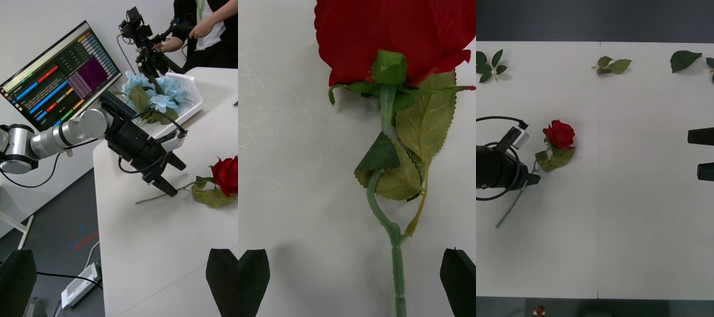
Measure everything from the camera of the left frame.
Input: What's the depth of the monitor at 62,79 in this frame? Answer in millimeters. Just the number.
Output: 1917
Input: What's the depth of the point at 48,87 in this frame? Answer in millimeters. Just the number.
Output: 1863
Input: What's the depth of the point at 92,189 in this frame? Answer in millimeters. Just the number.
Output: 2459
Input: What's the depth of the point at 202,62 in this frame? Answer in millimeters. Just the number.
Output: 1484
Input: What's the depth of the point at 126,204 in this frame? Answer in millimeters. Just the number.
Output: 610
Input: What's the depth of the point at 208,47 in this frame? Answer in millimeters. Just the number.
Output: 1455
